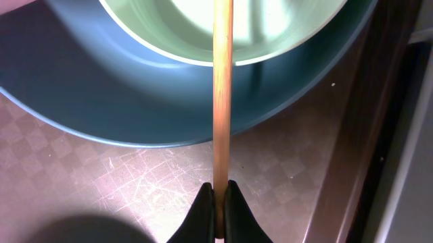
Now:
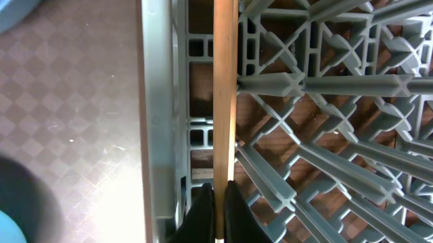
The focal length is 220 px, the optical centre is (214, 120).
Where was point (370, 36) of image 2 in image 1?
out of view
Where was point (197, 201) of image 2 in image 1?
on the gripper
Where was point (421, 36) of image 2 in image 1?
out of view
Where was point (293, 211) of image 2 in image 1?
out of view
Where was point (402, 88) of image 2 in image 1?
out of view
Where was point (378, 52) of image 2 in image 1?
out of view
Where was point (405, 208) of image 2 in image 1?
out of view
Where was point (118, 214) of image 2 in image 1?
out of view
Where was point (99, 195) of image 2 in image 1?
out of view
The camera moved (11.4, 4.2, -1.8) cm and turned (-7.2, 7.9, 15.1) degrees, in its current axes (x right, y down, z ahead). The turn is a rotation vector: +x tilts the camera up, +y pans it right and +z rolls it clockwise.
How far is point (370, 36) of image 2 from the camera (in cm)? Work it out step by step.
Same point in image 1: out of view, so can't triangulate
Depth ≈ 17.6 cm
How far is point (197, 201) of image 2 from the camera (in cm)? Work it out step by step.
Same point in image 1: it moves with the camera, so can't triangulate
Depth ≈ 7.4 cm
